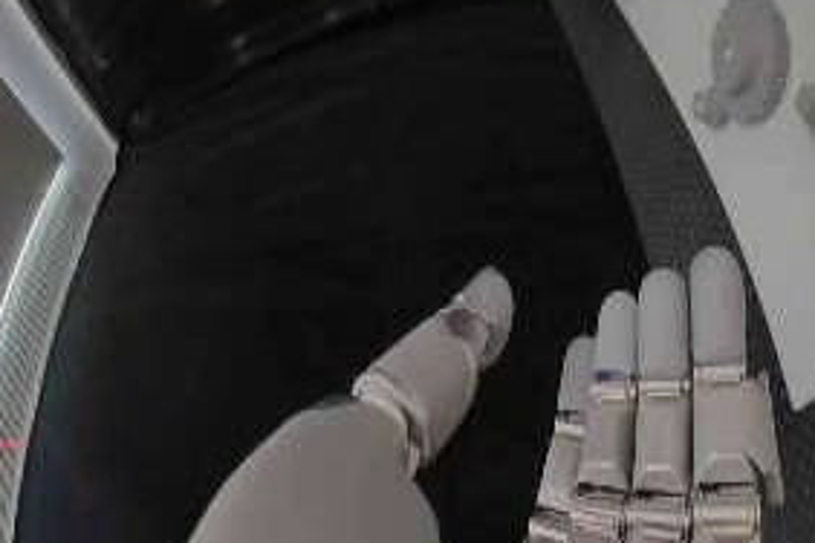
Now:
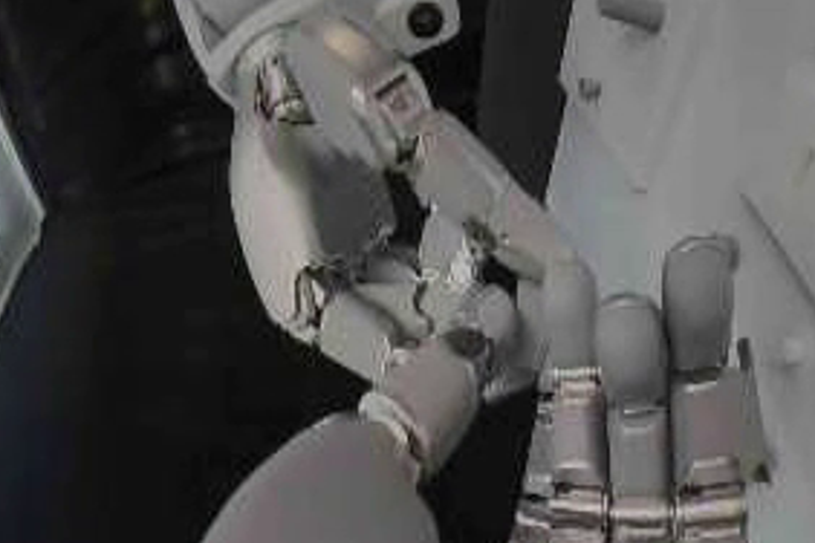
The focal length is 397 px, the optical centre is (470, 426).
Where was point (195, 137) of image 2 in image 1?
[250, 45]
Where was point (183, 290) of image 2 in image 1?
[255, 178]
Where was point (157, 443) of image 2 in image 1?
[238, 314]
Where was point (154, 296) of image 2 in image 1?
[227, 189]
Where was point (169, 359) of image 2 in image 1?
[246, 240]
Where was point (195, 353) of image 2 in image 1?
[271, 229]
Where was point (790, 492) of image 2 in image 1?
out of view
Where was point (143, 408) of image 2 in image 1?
[223, 287]
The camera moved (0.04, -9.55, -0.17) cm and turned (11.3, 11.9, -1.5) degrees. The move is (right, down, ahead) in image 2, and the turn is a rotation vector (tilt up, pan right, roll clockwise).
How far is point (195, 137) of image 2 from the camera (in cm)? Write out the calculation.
In image 1: (250, 45)
Lens distortion: too large to triangulate
Depth by eye ≈ 112.5 cm
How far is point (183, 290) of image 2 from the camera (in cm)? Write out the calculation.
In image 1: (255, 178)
Lens distortion: too large to triangulate
Depth by eye ≈ 85.9 cm
